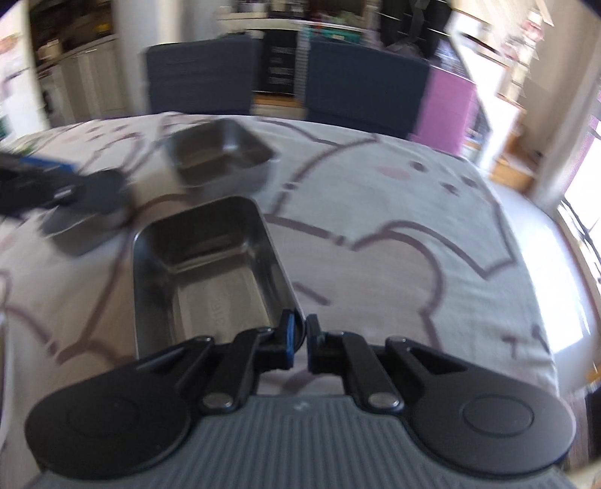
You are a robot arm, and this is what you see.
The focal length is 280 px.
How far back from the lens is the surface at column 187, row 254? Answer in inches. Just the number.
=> 7.8
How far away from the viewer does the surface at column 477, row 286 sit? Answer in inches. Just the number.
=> 9.6
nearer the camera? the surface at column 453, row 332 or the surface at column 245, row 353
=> surface at column 245, row 353
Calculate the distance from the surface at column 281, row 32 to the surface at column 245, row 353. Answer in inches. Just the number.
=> 79.3
